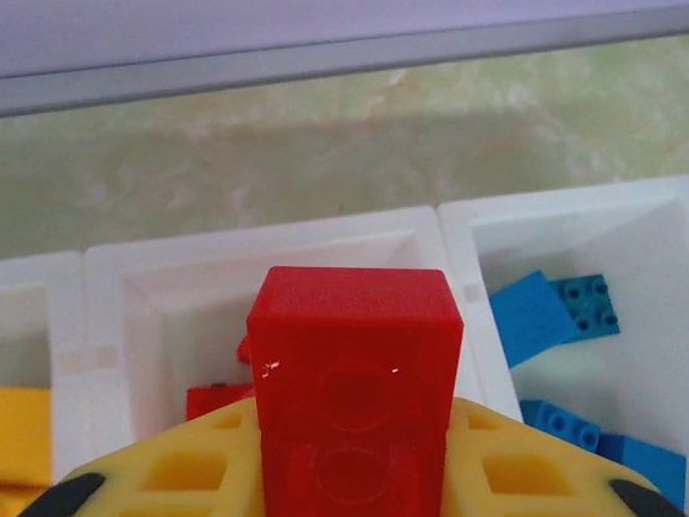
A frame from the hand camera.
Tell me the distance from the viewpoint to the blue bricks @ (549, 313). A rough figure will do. 21 cm
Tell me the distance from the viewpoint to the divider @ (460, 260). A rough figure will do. 17 cm
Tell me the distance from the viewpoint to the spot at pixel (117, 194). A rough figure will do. 24 cm
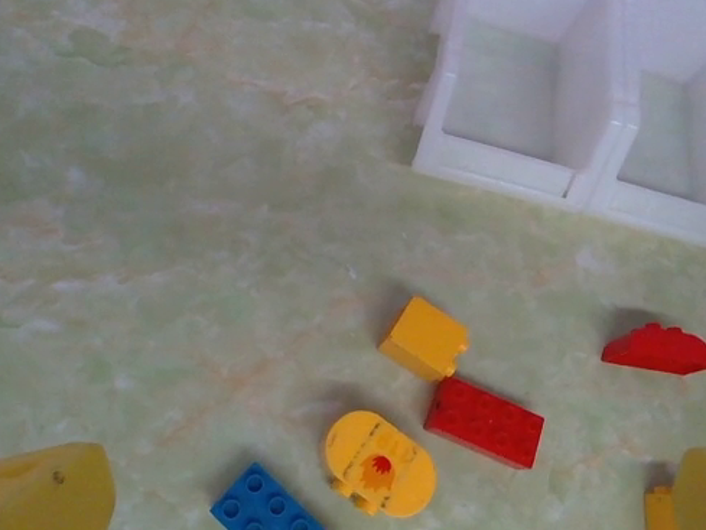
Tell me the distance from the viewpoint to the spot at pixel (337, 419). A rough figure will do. 33 cm
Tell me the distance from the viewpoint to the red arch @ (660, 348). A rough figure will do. 35 cm
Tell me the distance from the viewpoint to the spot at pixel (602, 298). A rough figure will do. 39 cm
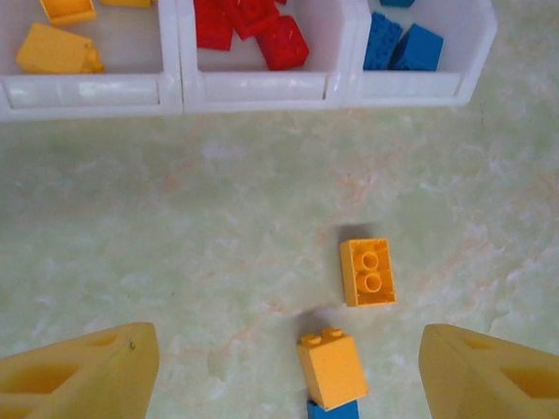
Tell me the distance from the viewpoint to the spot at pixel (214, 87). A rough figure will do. 27 cm
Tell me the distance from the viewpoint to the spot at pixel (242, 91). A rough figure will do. 27 cm
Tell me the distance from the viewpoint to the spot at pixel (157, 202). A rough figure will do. 28 cm
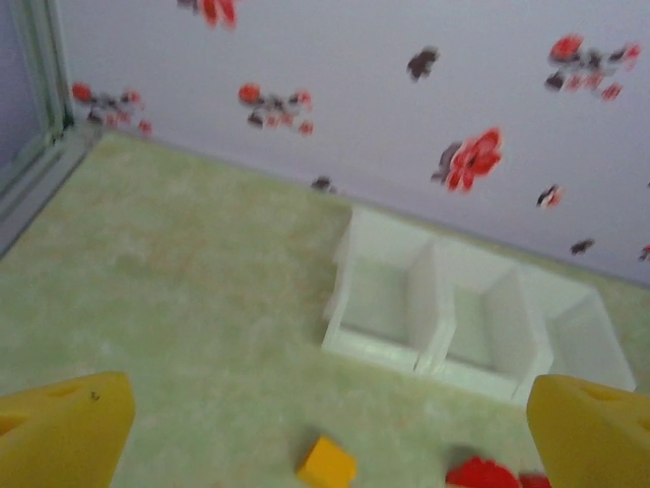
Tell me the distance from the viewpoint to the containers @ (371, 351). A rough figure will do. 42 cm
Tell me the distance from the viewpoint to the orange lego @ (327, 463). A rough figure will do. 35 cm
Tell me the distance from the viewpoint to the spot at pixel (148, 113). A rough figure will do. 58 cm
